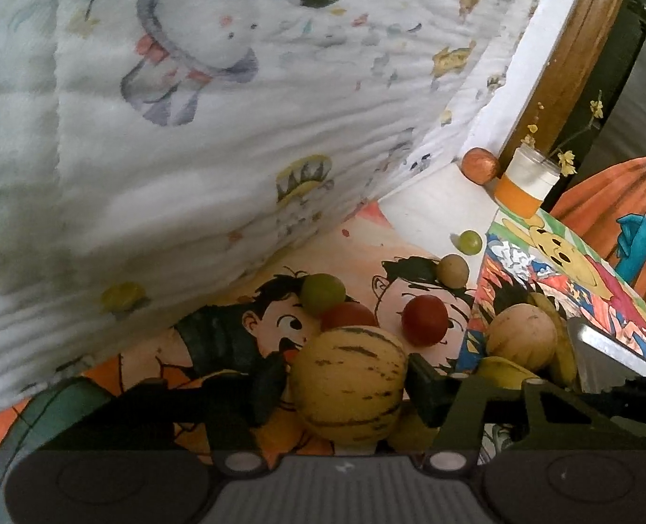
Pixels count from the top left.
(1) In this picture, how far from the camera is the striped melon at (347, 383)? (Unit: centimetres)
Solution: 12.4
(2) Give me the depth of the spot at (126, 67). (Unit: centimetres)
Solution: 5.7
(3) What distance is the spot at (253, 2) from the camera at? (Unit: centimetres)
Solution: 6.9
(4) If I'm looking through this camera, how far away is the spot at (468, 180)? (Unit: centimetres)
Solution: 54.1
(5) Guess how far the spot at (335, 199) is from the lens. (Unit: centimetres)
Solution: 18.9
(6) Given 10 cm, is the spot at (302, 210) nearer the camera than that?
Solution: No.
